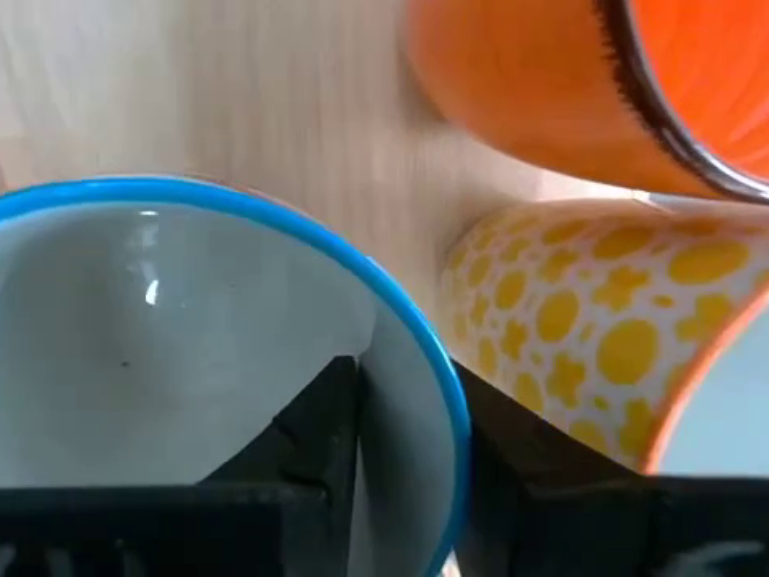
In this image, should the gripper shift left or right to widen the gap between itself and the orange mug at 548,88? left
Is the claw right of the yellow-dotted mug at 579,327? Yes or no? No.
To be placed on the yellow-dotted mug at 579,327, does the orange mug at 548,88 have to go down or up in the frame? down
